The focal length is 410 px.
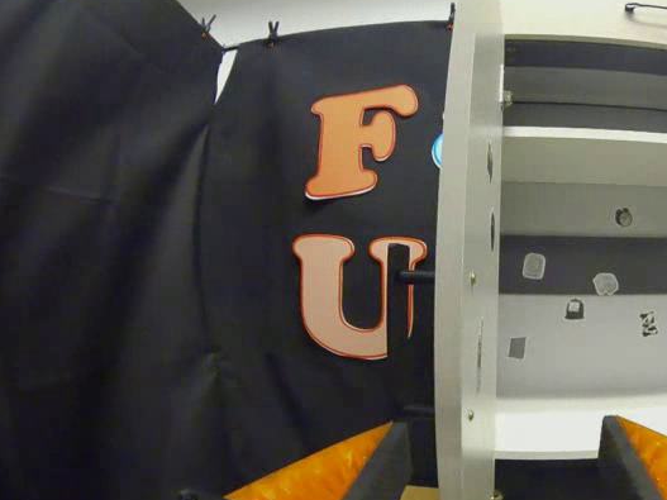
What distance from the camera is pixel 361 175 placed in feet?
3.118

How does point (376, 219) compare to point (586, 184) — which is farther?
point (376, 219)

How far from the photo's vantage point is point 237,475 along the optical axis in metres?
0.885

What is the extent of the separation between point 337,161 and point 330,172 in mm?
35

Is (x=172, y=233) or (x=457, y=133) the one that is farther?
(x=172, y=233)

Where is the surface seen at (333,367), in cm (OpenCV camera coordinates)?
(-1.6, 30.6, 91.9)

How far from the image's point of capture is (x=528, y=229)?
63.2 centimetres

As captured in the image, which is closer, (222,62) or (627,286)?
(627,286)

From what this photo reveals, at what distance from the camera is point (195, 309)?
100.7 cm

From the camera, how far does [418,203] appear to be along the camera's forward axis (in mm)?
884

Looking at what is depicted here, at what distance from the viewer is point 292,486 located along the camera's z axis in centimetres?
10.8

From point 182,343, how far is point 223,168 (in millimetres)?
523

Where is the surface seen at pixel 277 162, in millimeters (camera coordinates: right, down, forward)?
(-158, -251, 1047)

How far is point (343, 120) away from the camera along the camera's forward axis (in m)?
0.998

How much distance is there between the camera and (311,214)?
98.4 cm

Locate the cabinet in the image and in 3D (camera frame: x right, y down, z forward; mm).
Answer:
(638, 199), at (519, -103, 549)

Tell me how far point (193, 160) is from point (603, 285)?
109.9 cm

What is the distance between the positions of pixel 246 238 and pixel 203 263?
0.157 meters
